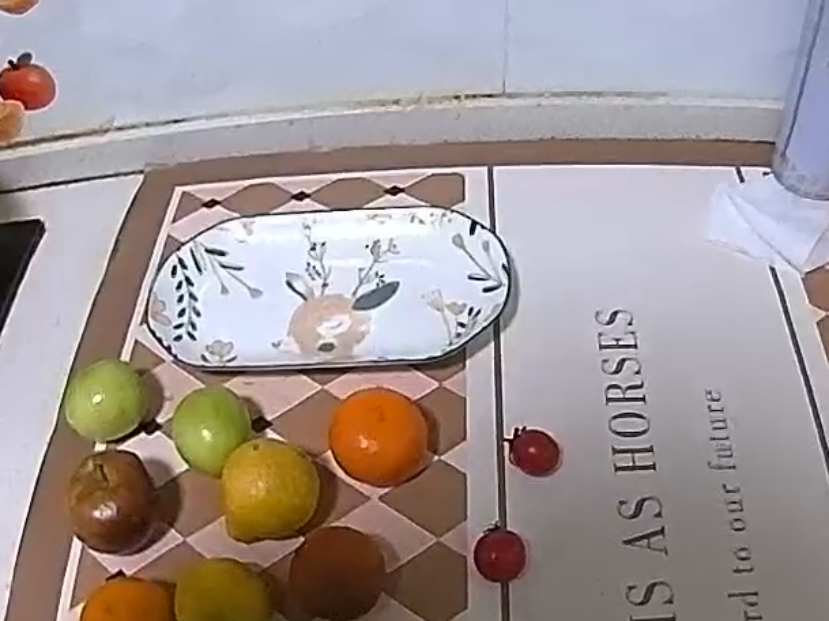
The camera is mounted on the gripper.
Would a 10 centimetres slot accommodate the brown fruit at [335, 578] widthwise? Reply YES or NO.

YES

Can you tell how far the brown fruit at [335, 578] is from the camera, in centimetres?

Close to 46.7 centimetres.

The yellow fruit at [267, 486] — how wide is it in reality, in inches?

Close to 2.4 inches.

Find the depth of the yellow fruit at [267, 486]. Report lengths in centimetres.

Its depth is about 49.4 centimetres.

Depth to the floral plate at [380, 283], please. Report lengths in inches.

Around 25.3 inches.

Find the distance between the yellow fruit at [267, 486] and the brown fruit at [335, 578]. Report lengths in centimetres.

approx 7.2 centimetres

